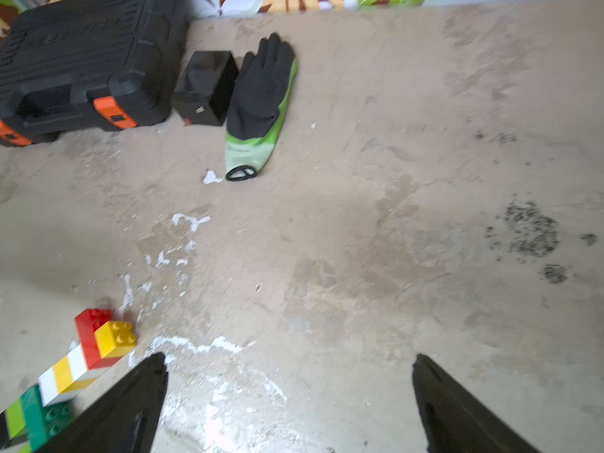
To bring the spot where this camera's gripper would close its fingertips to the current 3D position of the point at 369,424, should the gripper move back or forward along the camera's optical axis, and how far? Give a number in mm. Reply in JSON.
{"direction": "forward", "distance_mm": 150}

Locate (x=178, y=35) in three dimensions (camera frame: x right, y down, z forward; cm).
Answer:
(-22.5, -32.2, 44.4)

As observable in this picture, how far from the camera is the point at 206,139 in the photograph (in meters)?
0.39

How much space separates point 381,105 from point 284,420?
376mm

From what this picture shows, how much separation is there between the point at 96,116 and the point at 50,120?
0.09 metres

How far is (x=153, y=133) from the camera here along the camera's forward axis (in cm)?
41.3

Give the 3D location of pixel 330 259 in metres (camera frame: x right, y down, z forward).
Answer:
(0.032, 0.036, 0.301)

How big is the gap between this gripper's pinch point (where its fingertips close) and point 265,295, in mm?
207

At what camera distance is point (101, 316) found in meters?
0.30

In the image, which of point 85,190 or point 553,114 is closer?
point 553,114

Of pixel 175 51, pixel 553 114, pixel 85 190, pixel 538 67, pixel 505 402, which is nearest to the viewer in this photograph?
pixel 505 402

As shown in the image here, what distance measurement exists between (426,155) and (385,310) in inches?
7.25

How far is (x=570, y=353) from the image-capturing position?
0.802 feet

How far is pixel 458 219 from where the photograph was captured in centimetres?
29.7

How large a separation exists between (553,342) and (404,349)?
127 millimetres

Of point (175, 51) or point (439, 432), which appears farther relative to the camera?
point (175, 51)

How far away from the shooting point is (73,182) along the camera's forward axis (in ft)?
1.33

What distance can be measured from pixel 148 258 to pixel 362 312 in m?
0.28

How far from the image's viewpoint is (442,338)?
0.855 ft

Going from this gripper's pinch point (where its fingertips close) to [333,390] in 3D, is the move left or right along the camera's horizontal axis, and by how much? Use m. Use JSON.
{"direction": "right", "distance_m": 0.037}

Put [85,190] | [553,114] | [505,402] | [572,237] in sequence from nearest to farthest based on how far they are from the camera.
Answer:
1. [505,402]
2. [572,237]
3. [553,114]
4. [85,190]

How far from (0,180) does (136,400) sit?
0.64 metres

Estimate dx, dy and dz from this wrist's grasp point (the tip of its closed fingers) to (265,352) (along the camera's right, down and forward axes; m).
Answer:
(-0.034, 0.078, 0.182)

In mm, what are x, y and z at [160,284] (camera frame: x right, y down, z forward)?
(-186, 71, 322)

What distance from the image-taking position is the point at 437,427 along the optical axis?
86 mm

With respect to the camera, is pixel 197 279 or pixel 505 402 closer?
pixel 505 402

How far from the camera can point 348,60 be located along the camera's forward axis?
0.40 m
